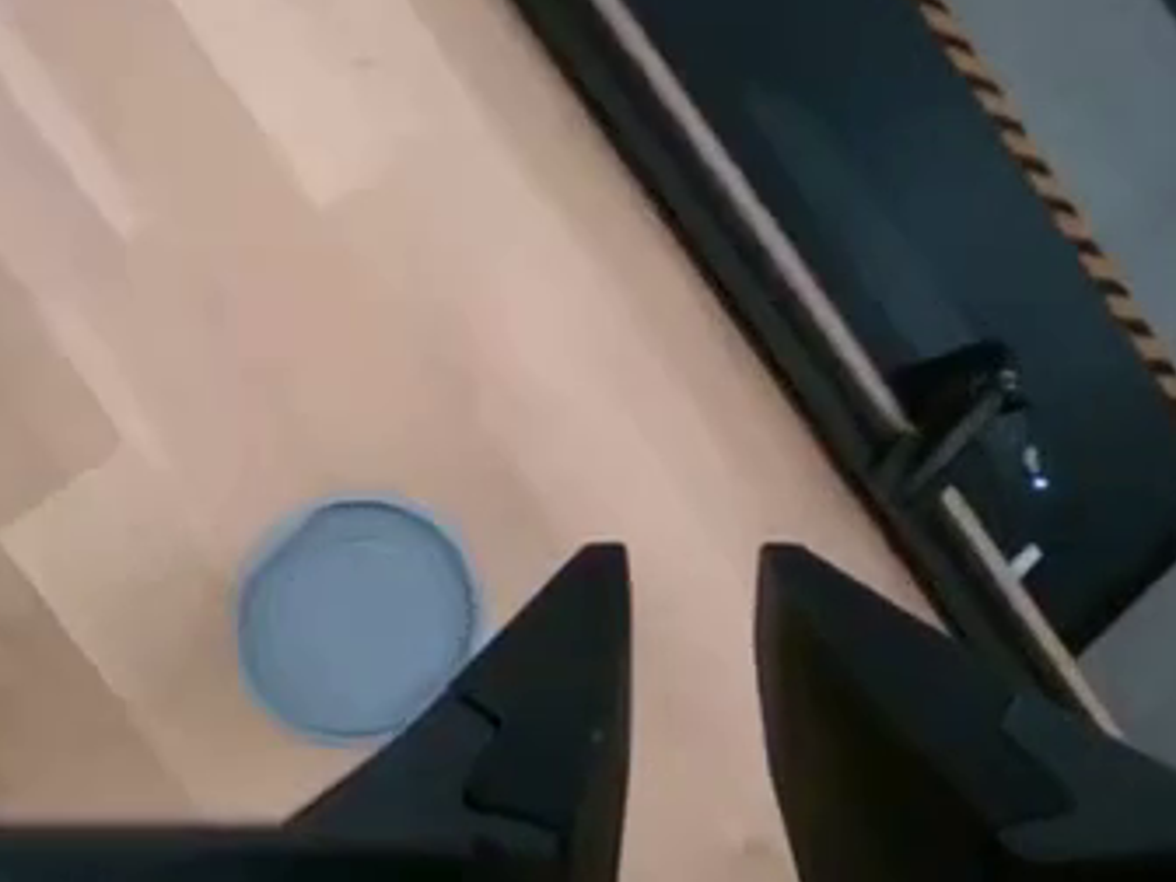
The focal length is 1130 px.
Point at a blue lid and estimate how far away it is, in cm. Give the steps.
Pixel: (358, 617)
Edges: (264, 704), (443, 526)
Span in pixels = √((443 - 264)² + (704 - 526)²) = 252 px
Real span ≈ 6.3 cm
Distance = focal length × real span / span in pixels = 1130 × 6.3 / 252 = 28.2 cm
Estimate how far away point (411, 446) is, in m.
0.385
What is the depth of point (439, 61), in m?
0.406
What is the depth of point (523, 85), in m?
0.414
